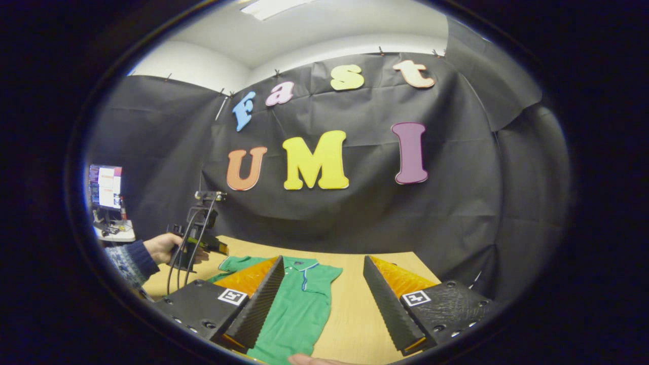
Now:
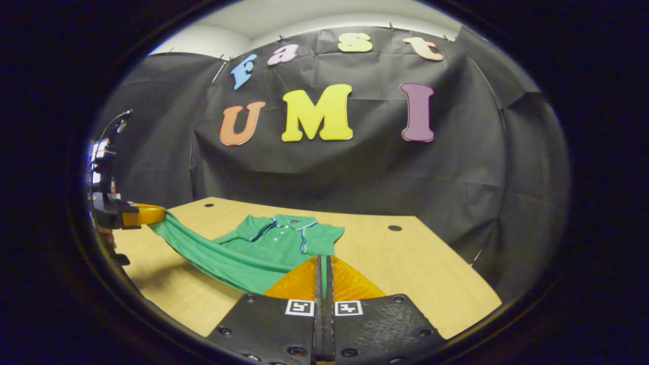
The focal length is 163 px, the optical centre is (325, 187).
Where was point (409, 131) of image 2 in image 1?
[402, 174]
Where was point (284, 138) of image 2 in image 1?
[286, 186]
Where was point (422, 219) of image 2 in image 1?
[419, 255]
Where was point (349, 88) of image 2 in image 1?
[343, 135]
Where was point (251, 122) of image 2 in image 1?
[255, 168]
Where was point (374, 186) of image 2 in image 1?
[372, 229]
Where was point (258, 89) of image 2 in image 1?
[259, 132]
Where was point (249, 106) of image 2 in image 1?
[252, 151]
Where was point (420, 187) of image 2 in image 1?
[416, 226]
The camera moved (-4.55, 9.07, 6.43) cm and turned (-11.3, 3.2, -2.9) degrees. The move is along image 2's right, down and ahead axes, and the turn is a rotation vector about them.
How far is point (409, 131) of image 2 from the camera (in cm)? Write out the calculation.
In image 1: (402, 174)
Lens distortion: too large to triangulate
Depth by eye ≈ 57.6 cm
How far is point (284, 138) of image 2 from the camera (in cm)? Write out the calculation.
In image 1: (286, 186)
Lens distortion: too large to triangulate
Depth by eye ≈ 74.7 cm
